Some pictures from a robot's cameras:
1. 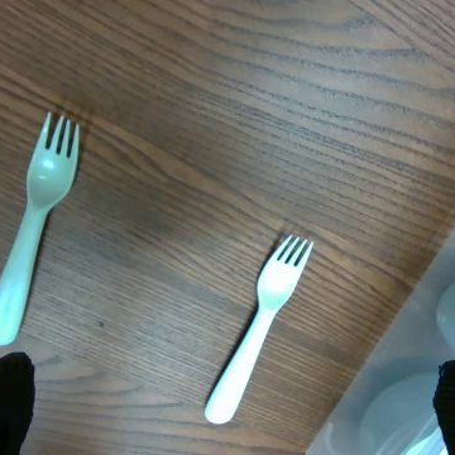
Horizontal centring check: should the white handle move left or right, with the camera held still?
right
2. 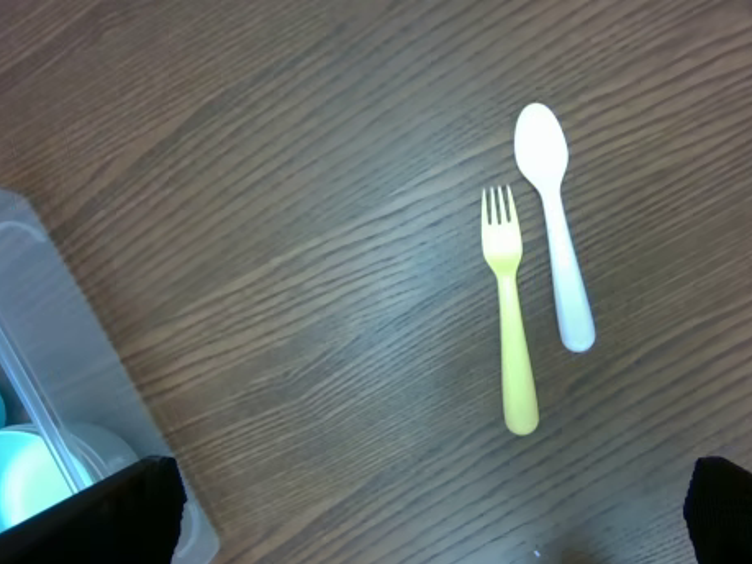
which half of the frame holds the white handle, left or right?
right
